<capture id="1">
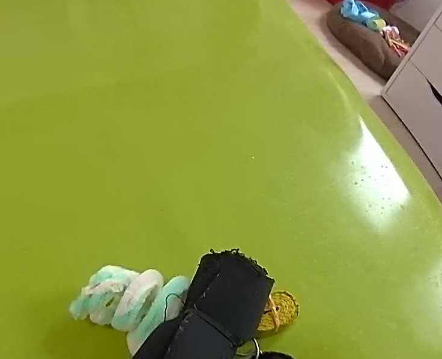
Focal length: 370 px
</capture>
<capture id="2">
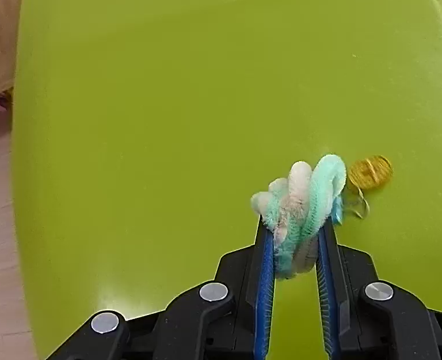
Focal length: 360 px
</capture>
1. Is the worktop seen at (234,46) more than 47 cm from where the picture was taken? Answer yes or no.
no
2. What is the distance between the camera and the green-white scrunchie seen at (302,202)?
Roughly 10.6 cm.
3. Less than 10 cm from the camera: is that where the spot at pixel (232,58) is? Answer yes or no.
no
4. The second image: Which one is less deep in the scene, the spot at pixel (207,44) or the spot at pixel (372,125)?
The nearer one is the spot at pixel (372,125).
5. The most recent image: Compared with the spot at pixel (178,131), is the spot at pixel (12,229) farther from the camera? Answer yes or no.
yes
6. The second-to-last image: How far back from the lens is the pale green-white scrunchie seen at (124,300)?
The depth is 14.1 cm.
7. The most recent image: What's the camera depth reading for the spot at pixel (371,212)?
Maybe 21.3 cm.
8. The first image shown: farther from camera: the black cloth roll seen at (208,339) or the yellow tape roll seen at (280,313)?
The yellow tape roll.
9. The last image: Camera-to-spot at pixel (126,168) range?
It's about 24.2 cm away.
